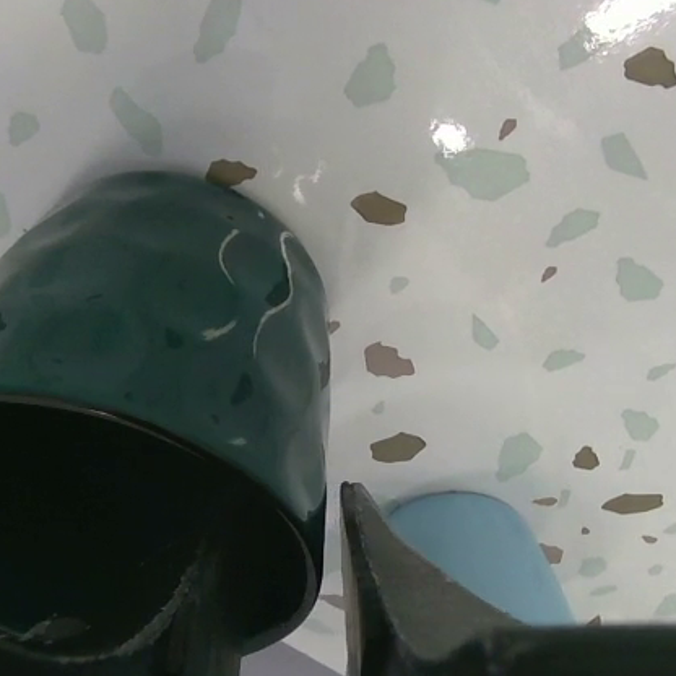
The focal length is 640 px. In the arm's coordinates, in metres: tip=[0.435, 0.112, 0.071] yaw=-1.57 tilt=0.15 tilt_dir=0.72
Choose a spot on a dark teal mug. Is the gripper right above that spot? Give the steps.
Dark teal mug: at (112, 411)
Spot straight below the gripper: (298, 488)
Gap right in the picture ≈ -0.021 m
Gap up in the picture ≈ 0.054 m
Picture right, in the arm's axes = (cos(yaw), sin(yaw)) = (cos(-1.57), sin(-1.57)) = (0.001, -1.000)
Picture up, in the arm's axes = (-sin(yaw), cos(yaw)) = (1.000, 0.001)
Move = gap right * picture right + gap up * picture up = -0.021 * (0.001, -1.000) + 0.054 * (1.000, 0.001) = (0.054, 0.021) m
New position = tip + move = (0.435, 0.112) + (0.054, 0.021) = (0.489, 0.133) m
Distance to move = sqrt(0.054^2 + 0.021^2) = 0.058 m
Lined up (within 0.02 m)? 0.058 >= 0.02, so no
